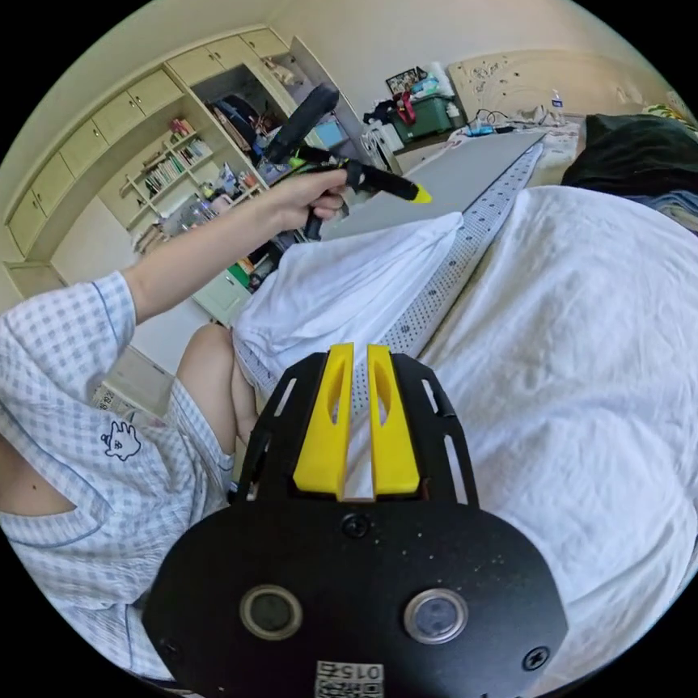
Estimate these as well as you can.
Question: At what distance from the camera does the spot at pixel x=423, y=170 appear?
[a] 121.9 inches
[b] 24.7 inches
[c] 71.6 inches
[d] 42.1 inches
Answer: [d]

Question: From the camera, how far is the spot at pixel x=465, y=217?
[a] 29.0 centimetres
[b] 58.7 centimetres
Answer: [b]

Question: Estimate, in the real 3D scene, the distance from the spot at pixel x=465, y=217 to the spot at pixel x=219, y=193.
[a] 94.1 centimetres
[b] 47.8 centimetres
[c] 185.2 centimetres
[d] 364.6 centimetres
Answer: [d]

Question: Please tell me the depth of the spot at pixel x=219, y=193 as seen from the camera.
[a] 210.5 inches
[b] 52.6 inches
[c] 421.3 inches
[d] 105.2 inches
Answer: [d]

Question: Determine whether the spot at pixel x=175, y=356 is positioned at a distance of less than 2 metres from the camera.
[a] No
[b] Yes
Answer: [a]

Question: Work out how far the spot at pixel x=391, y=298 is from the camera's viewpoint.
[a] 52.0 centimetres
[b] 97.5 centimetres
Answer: [a]

